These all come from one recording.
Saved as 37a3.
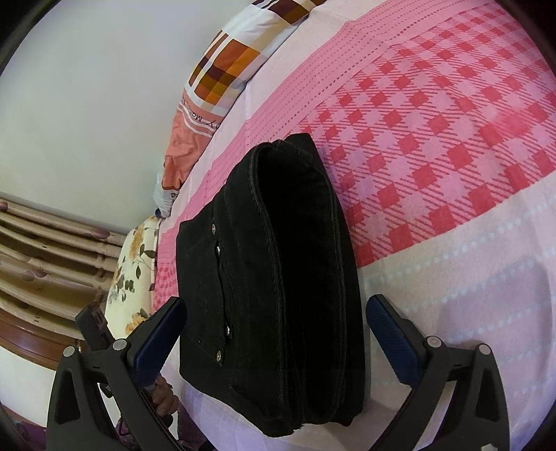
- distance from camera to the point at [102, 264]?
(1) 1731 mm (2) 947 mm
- (2)
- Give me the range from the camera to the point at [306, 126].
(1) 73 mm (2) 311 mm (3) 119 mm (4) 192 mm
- (4)
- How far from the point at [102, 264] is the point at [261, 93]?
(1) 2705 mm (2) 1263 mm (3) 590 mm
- (2)
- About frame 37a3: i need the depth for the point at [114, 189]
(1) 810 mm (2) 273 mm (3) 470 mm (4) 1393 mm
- (1)
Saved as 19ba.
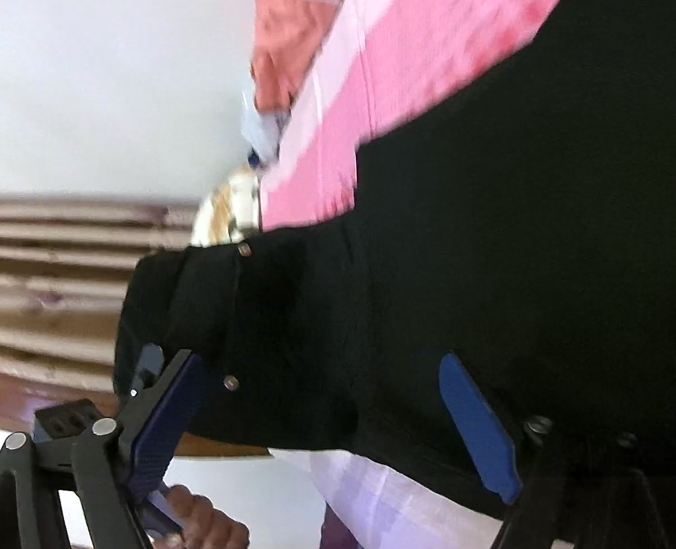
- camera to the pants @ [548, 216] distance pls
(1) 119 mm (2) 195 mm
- (1)
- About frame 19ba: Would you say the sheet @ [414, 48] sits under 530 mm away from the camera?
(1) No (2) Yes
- (2)
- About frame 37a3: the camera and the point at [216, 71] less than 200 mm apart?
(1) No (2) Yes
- (1)
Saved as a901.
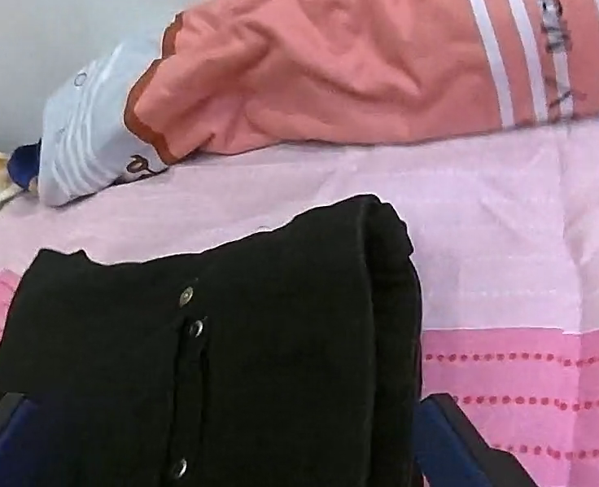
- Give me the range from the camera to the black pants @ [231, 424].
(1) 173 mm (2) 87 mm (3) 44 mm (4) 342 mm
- (1)
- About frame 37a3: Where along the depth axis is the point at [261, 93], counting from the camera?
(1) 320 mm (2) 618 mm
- (1)
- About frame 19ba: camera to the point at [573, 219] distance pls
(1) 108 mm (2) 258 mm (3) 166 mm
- (1)
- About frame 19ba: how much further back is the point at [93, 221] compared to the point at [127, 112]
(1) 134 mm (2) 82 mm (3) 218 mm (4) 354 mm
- (4)
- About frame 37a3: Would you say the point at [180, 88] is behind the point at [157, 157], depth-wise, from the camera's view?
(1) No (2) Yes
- (1)
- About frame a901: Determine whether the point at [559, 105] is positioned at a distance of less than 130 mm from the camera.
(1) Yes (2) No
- (2)
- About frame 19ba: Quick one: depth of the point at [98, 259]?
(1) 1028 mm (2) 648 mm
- (1)
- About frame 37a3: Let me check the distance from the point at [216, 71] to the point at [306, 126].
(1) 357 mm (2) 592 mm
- (1)
